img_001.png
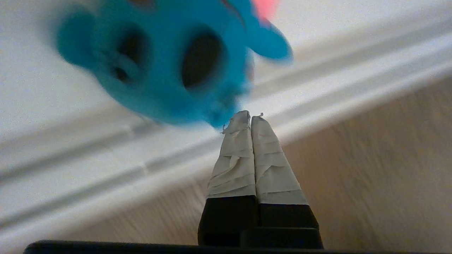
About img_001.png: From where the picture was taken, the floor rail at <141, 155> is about 0.22m away.
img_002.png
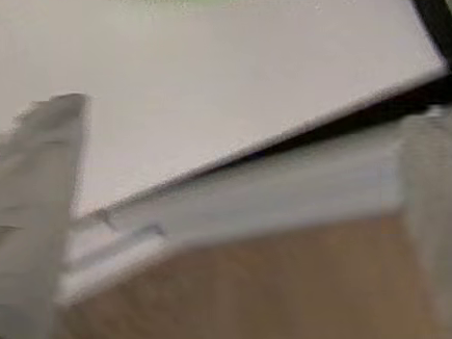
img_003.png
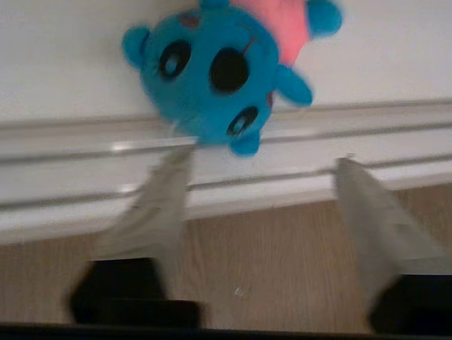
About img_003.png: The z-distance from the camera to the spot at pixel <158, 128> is 0.29m.
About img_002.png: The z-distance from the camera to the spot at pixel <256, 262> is 1.02m.
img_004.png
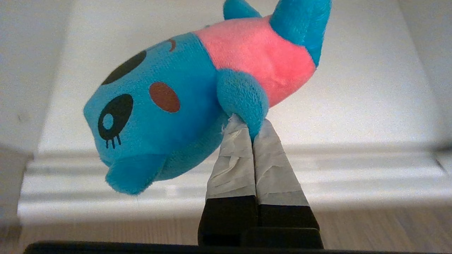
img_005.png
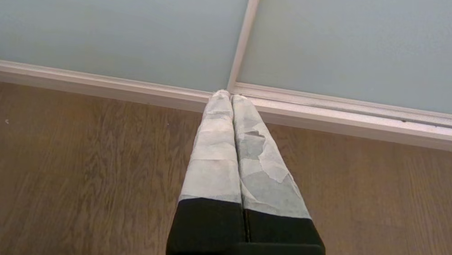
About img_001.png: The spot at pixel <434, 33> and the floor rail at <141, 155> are 0.45m apart.
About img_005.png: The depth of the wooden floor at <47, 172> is 0.65m.
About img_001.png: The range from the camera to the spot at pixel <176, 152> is 0.23m.
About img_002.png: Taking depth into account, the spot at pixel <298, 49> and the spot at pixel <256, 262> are 0.71m apart.
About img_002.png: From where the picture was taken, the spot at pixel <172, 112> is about 0.27m away.
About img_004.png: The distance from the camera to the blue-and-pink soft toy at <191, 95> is 0.13m.
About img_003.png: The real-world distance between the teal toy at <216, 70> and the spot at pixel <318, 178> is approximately 0.18m.
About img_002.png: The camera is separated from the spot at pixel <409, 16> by 0.41m.
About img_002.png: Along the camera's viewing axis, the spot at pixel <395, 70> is 0.39m out.
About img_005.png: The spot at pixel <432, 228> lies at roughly 0.73m from the camera.
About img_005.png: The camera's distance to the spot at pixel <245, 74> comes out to 0.60m.
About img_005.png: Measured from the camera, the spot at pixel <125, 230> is 0.63m away.
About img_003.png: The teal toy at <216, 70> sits 0.22m from the camera.
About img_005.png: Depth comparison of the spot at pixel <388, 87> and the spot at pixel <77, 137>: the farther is the spot at pixel <77, 137>.
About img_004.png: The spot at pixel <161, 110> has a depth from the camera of 0.13m.
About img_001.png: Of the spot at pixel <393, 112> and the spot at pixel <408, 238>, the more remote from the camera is the spot at pixel <408, 238>.
